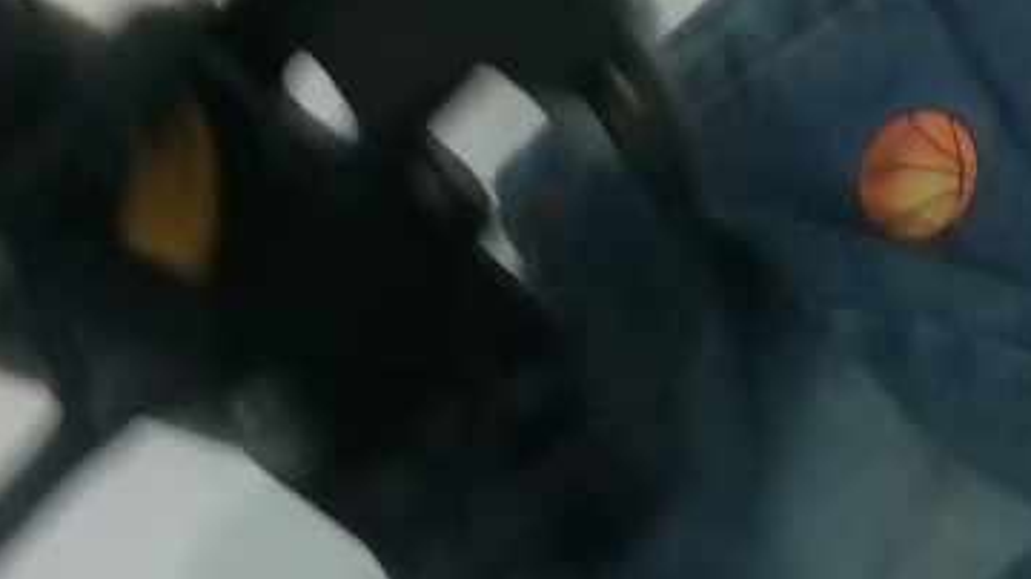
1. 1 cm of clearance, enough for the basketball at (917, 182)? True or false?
False.
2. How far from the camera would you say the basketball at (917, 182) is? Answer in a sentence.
It's roughly 39.6 cm from the lens.
